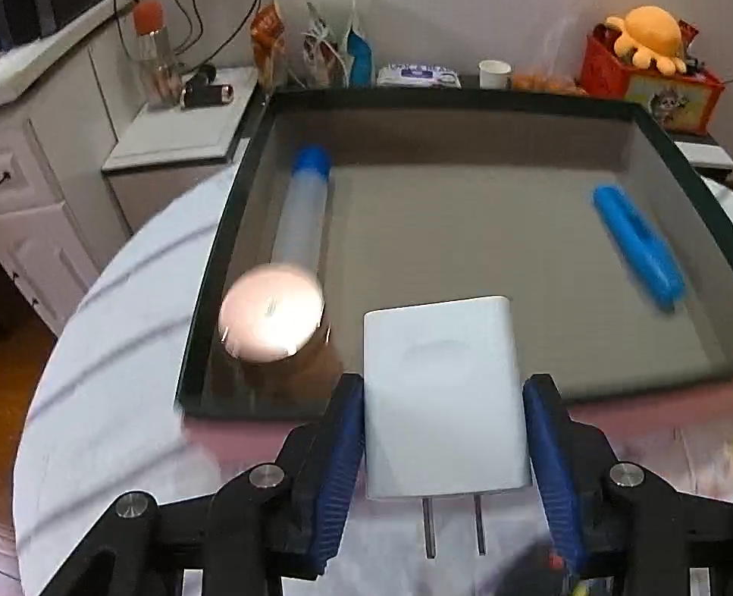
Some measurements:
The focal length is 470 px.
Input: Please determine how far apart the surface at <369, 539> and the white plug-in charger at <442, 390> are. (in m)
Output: 0.105 metres.
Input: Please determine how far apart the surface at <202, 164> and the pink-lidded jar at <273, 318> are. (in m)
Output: 0.772 metres.
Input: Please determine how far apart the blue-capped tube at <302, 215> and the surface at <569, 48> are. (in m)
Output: 1.025 metres.
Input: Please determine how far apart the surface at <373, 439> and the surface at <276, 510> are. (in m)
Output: 0.040 metres.
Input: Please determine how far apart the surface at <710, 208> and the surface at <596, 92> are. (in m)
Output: 0.931 metres.
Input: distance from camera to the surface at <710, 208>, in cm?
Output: 21.9 centimetres.
